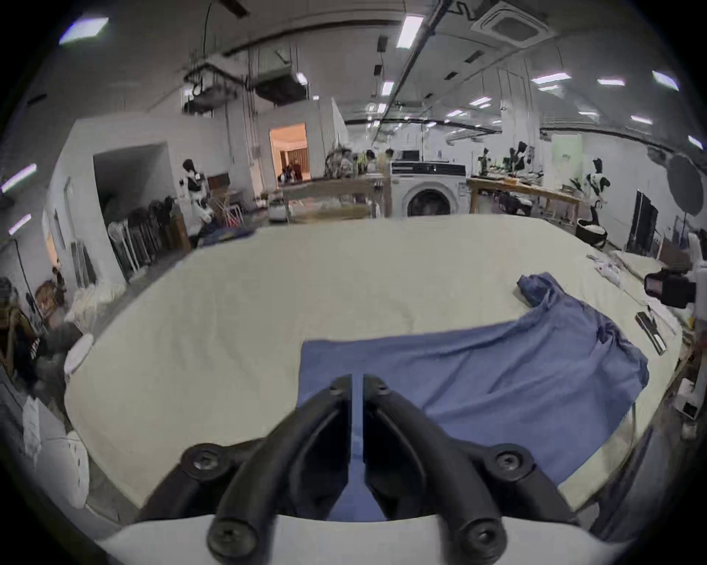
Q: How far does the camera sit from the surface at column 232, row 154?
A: About 179in.
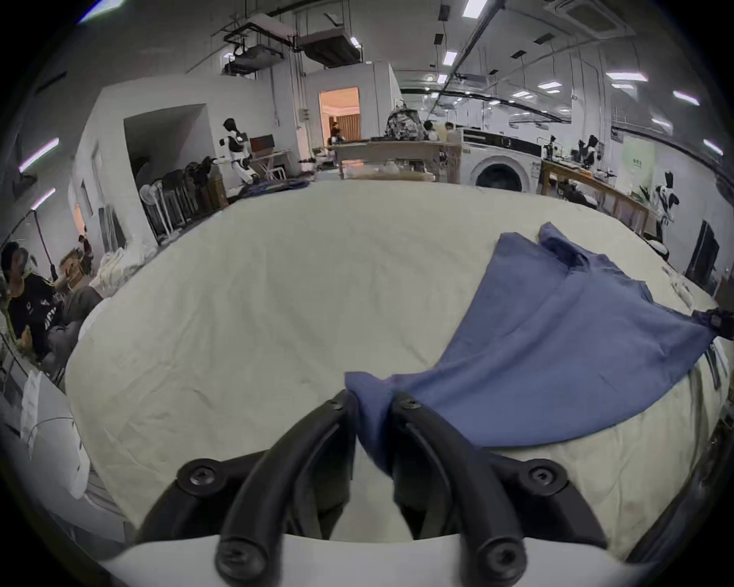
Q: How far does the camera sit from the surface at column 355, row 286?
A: About 11in.
